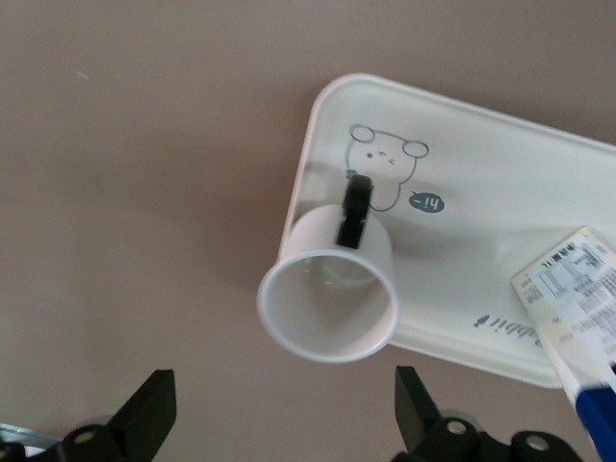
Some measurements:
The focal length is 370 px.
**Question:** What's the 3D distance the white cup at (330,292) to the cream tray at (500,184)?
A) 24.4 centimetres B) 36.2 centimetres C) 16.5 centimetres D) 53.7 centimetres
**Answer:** C

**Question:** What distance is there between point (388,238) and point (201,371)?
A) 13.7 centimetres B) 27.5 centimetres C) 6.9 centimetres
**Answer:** B

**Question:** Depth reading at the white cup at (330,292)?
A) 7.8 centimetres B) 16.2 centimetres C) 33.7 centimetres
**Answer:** C

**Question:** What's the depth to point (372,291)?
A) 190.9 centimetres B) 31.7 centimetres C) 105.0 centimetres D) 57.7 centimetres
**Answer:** B

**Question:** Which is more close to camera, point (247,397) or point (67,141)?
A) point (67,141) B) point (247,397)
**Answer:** A

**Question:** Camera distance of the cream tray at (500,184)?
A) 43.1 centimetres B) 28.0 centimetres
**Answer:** B

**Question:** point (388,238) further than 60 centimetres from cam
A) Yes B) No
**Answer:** B

